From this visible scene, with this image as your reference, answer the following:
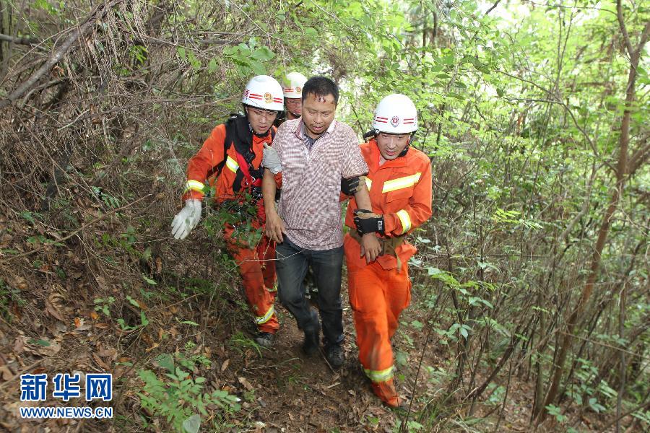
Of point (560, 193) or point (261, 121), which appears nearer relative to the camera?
point (261, 121)

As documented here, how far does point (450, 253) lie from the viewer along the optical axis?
4.84 meters

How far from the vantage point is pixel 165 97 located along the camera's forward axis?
4109 millimetres

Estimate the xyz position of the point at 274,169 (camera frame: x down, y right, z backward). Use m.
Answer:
(-0.37, -0.39, -3.70)

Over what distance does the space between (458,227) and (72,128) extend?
176 inches

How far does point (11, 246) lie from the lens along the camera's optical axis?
3.34m

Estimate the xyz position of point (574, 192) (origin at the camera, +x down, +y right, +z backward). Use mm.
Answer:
(-360, 3714, -7016)

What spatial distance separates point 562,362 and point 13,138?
6.36m

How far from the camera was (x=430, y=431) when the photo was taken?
354 cm

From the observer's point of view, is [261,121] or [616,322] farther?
[616,322]

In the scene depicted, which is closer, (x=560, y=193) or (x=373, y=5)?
(x=373, y=5)

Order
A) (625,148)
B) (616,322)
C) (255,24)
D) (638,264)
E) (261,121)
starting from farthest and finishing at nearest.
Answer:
(616,322)
(638,264)
(625,148)
(261,121)
(255,24)

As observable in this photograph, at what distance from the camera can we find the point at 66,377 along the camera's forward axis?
9.08 feet

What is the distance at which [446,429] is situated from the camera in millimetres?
3867

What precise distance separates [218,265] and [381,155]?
5.90 feet

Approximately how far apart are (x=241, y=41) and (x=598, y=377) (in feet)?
22.1

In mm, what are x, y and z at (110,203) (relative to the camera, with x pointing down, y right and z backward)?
(-112, -1805, -3959)

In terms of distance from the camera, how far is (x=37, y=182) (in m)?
3.38

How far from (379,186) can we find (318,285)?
3.17 feet

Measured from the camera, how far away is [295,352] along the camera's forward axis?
14.4 feet

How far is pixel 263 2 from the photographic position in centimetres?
393

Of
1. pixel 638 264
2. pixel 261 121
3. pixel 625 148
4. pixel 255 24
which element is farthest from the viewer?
pixel 638 264

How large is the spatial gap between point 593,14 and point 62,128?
8.95m
